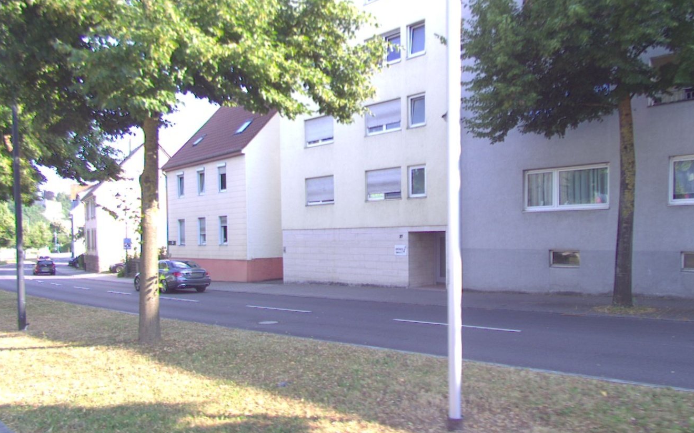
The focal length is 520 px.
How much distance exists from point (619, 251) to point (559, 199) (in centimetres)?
242

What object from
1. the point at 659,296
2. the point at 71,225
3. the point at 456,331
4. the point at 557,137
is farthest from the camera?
the point at 71,225

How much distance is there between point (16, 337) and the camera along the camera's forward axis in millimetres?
9643

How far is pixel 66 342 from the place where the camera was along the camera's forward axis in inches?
342

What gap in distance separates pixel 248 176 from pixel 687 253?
67.5 feet

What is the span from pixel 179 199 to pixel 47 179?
17.7m

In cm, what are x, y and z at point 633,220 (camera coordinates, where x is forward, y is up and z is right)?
(1258, -10, 704)

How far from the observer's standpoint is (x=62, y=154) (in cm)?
1695

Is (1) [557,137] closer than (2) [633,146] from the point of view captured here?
No

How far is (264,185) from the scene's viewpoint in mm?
28870

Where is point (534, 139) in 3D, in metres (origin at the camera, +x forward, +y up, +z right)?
(16.85, 2.40, 6.04)

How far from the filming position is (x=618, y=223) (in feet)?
49.1

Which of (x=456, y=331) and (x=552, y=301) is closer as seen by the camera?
(x=456, y=331)

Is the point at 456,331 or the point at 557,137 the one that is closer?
the point at 456,331

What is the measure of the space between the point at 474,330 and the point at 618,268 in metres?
5.21

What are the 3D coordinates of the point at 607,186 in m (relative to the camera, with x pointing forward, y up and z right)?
(15.65, 0.90, 7.91)

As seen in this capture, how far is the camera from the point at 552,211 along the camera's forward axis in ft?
53.7

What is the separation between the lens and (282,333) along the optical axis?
32.9 ft

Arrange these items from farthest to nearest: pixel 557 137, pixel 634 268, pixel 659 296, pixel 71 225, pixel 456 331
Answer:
1. pixel 71 225
2. pixel 557 137
3. pixel 659 296
4. pixel 634 268
5. pixel 456 331

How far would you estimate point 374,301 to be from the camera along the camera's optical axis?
17089mm

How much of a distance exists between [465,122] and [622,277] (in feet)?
42.8

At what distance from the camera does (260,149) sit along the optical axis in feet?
94.5

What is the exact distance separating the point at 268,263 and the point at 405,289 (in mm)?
10602
